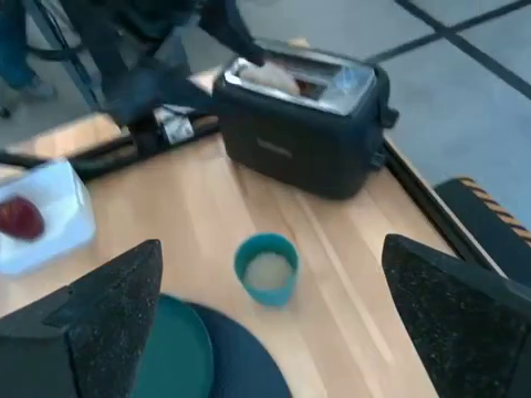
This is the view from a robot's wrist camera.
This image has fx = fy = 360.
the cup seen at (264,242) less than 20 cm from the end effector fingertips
no
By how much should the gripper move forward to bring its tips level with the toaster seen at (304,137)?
about 38.6 cm
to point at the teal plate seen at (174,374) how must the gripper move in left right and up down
8.8 cm to the left; 32.6 cm down
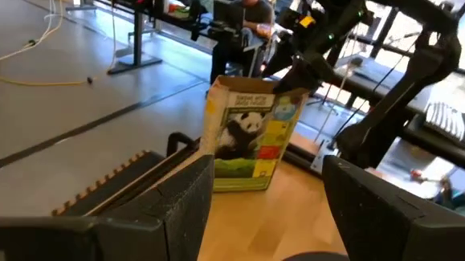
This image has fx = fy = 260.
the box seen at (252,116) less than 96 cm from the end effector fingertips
yes
